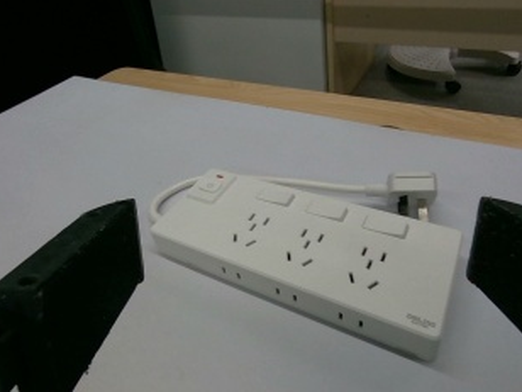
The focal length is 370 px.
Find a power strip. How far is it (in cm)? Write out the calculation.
Position in the image: (346, 260)
Opposite edges: (158, 222), (448, 297)
Span in pixels = sqrt((448 - 158)^2 + (297 - 222)^2) = 300 px
True span: about 21.0 cm
Distance from the camera = focal length * true span / span in pixels = 370 * 21.0 / 300 = 25.9 cm
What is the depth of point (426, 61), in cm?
177.8
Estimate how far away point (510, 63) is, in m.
1.803
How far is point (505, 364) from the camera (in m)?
0.204
